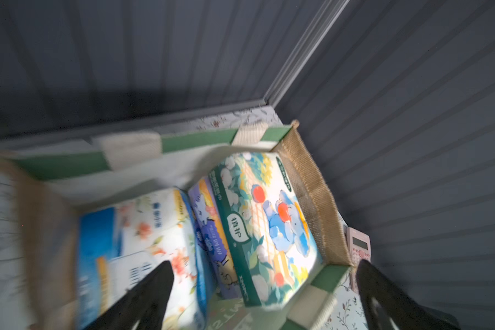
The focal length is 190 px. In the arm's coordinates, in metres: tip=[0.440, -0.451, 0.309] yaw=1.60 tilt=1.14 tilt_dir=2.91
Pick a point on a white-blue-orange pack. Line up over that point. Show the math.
White-blue-orange pack: at (134, 234)
Going straight down, the gripper lands at: (206, 284)
Offset right in the image ~ -0.072 m
Offset up in the image ~ 0.034 m
Image right, in the arm's axes = (cos(yaw), sin(yaw)) = (cos(1.60), sin(1.60)) = (-0.029, 1.000)
Image up, in the arm's axes = (-sin(yaw), cos(yaw)) = (-1.000, -0.029)
Move = offset right * image right + offset up * image up = -0.072 * (-0.029, 1.000) + 0.034 * (-1.000, -0.029) = (-0.032, -0.073) m
Target = tip + move = (0.440, -0.451) + (-0.032, -0.073) = (0.408, -0.524) m
Distance to move = sqrt((-0.032)**2 + (-0.073)**2) = 0.080 m
Lined up before the move (within 0.02 m)? 0.080 >= 0.02, so no
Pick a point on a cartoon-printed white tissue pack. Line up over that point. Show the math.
Cartoon-printed white tissue pack: at (271, 228)
Going straight down, the gripper lands at: (206, 284)
Offset right in the image ~ 0.049 m
Offset up in the image ~ 0.046 m
Image right, in the arm's axes = (cos(yaw), sin(yaw)) = (cos(1.60), sin(1.60)) = (-0.029, 1.000)
Image up, in the arm's axes = (-sin(yaw), cos(yaw)) = (-1.000, -0.029)
Move = offset right * image right + offset up * image up = 0.049 * (-0.029, 1.000) + 0.046 * (-1.000, -0.029) = (-0.047, 0.048) m
Target = tip + move = (0.440, -0.451) + (-0.047, 0.048) = (0.393, -0.403) m
Distance to move = sqrt((-0.047)**2 + 0.048**2) = 0.067 m
Lined up before the move (within 0.02 m)? 0.067 >= 0.02, so no
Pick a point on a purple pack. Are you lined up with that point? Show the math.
Purple pack: at (207, 228)
Going straight down, the gripper lands at: (206, 284)
Offset right in the image ~ -0.004 m
Offset up in the image ~ 0.053 m
Image right, in the arm's axes = (cos(yaw), sin(yaw)) = (cos(1.60), sin(1.60)) = (-0.029, 1.000)
Image up, in the arm's axes = (-sin(yaw), cos(yaw)) = (-1.000, -0.029)
Move = offset right * image right + offset up * image up = -0.004 * (-0.029, 1.000) + 0.053 * (-1.000, -0.029) = (-0.053, -0.006) m
Target = tip + move = (0.440, -0.451) + (-0.053, -0.006) = (0.387, -0.457) m
Distance to move = sqrt((-0.053)**2 + (-0.006)**2) = 0.053 m
Lined up (within 0.02 m)? 0.053 >= 0.02, so no
